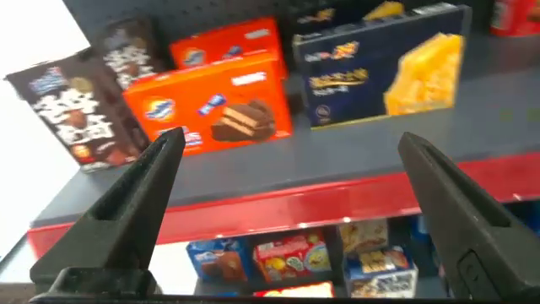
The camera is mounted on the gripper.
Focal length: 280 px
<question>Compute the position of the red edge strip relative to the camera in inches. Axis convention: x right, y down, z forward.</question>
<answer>(4.1, 1.6, 10.3)</answer>
